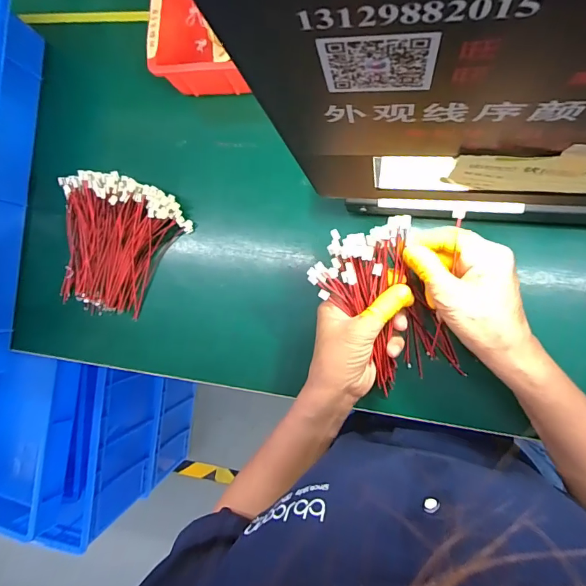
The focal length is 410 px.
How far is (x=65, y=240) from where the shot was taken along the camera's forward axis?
478mm

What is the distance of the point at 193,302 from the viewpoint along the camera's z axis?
452 millimetres

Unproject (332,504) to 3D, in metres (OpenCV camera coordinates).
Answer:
(0.027, 0.145, 0.282)

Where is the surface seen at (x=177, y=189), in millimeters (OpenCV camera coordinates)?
(-128, -114, 453)

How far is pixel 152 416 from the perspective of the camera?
3.272ft

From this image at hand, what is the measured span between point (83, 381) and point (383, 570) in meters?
0.742

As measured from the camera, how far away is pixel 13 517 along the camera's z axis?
0.742 metres

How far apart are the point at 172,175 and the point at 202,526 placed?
358 millimetres

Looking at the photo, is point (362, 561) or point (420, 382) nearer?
point (362, 561)

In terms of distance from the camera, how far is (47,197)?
48.4 cm

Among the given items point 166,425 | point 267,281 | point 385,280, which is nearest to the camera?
point 385,280

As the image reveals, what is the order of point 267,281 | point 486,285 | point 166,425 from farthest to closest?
point 166,425
point 267,281
point 486,285

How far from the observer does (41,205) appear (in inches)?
19.27

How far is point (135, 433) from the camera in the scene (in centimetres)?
94.8

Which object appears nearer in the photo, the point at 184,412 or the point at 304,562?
the point at 304,562

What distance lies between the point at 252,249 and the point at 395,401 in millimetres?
210

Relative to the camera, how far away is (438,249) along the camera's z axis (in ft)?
1.046

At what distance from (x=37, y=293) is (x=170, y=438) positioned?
0.773 meters

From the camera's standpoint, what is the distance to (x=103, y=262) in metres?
0.444

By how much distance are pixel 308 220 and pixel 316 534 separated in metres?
0.276

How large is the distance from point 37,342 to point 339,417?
36.7 cm

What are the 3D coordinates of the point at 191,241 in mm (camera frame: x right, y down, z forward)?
(-111, -56, 451)

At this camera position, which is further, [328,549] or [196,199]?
[196,199]
